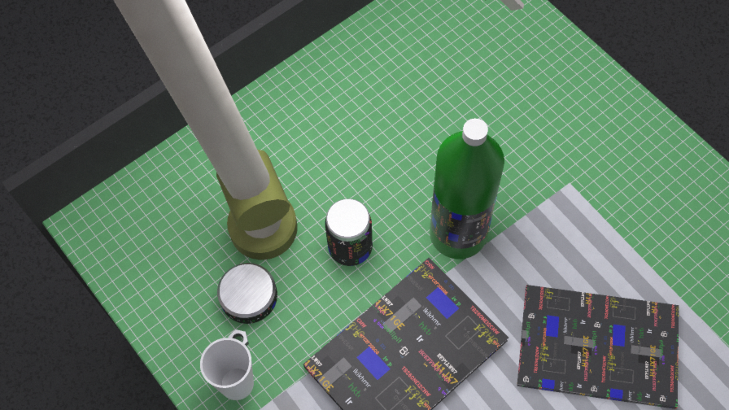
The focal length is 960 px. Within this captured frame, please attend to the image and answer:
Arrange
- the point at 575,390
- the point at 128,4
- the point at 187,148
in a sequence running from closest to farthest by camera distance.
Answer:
the point at 128,4 → the point at 575,390 → the point at 187,148

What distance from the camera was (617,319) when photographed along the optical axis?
1.38m

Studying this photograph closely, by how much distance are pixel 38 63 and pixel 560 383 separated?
5.153 feet

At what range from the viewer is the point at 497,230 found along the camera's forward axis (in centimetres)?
145.4

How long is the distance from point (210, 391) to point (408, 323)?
11.75 inches

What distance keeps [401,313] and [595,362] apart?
0.28m

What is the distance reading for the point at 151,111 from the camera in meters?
1.45

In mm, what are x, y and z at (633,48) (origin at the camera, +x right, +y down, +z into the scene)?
(650, -379, 2310)

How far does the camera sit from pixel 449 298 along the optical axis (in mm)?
1389

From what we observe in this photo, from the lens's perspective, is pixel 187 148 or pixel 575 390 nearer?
pixel 575 390

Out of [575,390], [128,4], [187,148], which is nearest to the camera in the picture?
[128,4]

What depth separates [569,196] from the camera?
147.5 cm

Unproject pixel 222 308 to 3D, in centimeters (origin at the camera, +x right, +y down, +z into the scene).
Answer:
(-20.7, 15.1, 139.2)

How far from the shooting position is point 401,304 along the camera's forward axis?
54.61 inches

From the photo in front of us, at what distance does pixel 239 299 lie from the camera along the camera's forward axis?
4.518 ft

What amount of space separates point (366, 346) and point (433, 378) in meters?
0.10

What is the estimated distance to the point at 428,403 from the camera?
132.4cm

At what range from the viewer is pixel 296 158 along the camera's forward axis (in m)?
1.52

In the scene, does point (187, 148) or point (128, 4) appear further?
point (187, 148)

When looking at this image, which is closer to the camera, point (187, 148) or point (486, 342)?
point (486, 342)

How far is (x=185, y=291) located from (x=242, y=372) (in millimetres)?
156

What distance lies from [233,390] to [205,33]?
4.225 ft

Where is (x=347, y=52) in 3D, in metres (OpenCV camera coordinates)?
(-0.029, -0.256, 1.601)
